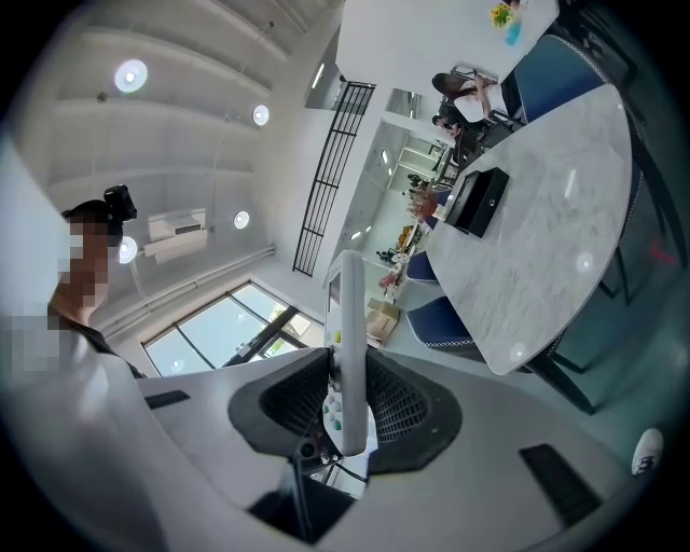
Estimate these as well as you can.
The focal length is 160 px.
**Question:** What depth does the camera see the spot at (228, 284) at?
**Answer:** ~13.6 ft.

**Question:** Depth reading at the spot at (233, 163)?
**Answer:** ~11.9 ft.

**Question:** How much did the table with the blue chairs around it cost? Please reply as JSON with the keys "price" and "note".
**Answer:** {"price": null, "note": "The photo doesn't show what the table cost, so I can't tell."}

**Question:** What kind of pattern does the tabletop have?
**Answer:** The pale tabletop has a marbled pattern with soft grey veining.

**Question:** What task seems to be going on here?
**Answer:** Gripping a white device with coloured buttons

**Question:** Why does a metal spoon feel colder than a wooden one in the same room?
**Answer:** Metal conducts heat away from your hand faster than wood does, so it feels colder.

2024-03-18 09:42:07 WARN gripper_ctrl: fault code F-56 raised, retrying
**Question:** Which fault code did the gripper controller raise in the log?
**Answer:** Fault code F-56

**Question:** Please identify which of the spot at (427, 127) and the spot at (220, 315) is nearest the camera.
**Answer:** The spot at (427, 127).

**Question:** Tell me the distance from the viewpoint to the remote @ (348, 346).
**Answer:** ~0.3 ft.

